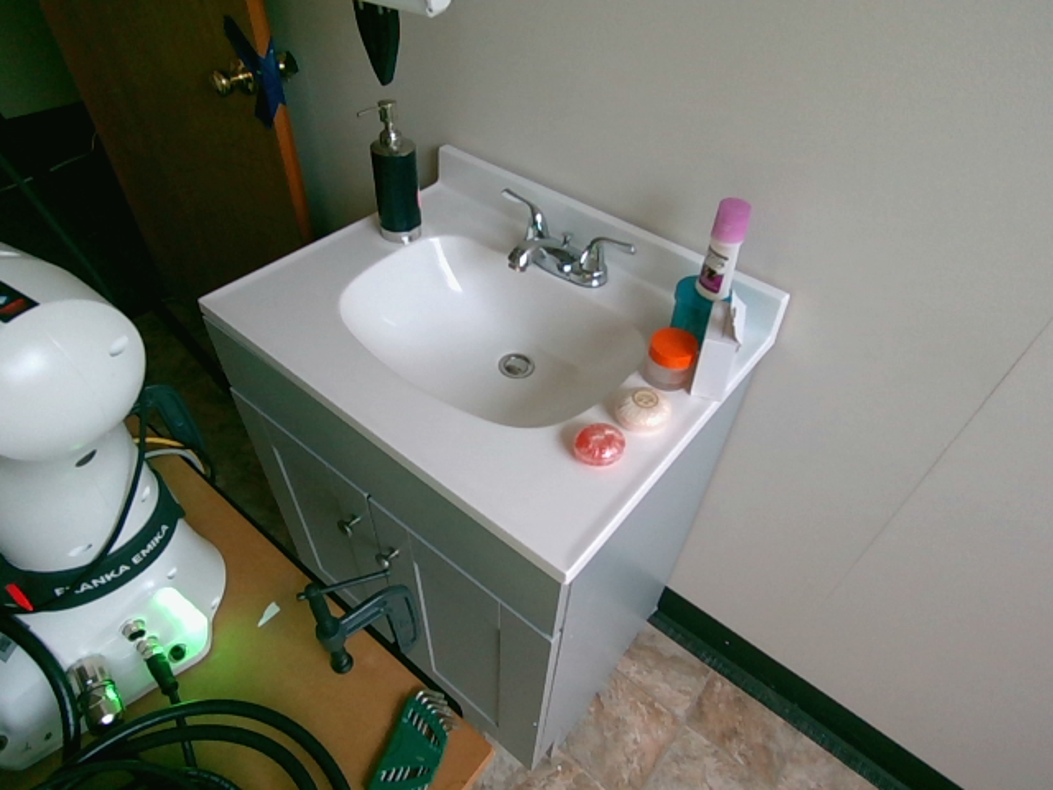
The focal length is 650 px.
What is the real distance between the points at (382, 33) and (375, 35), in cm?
2.0
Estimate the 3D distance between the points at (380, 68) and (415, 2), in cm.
12.7
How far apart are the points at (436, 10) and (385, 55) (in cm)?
11.0
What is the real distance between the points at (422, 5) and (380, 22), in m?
0.079
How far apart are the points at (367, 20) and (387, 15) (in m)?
0.035
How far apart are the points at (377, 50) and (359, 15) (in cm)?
4.5
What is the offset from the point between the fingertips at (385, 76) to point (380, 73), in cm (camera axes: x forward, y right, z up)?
-0.4, -0.6, 0.3
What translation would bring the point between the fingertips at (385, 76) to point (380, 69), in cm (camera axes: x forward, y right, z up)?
-0.6, -0.5, 0.6
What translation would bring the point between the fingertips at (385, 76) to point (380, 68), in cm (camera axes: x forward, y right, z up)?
-0.8, -0.5, 0.8
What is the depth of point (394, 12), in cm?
82.8
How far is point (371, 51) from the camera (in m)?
0.874
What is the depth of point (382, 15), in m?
0.830
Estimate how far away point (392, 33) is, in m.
0.851
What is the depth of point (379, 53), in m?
0.881
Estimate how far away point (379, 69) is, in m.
0.893
